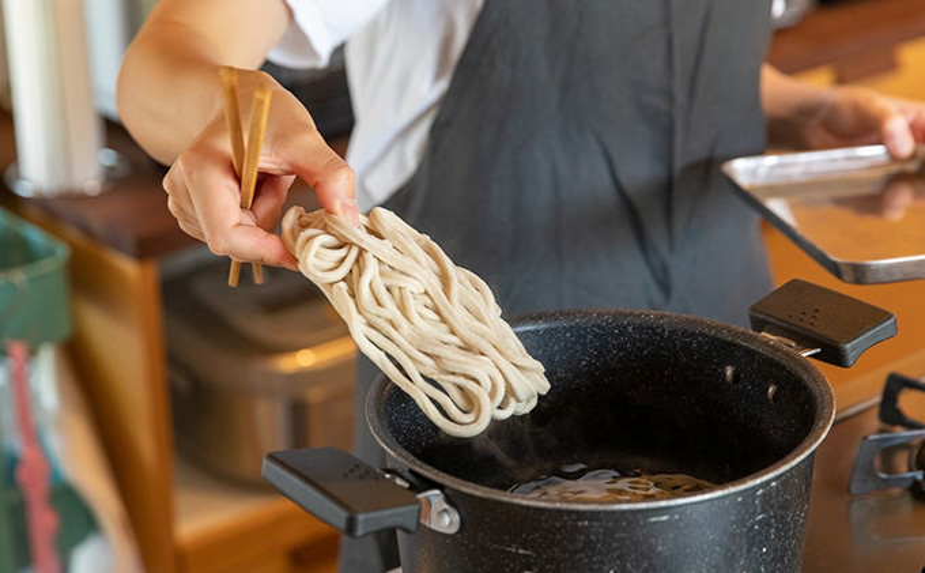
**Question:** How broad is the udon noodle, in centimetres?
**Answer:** 6.8

